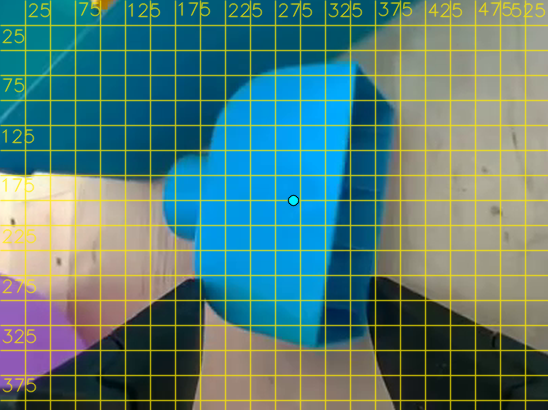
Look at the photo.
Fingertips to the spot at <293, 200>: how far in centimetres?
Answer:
2.5
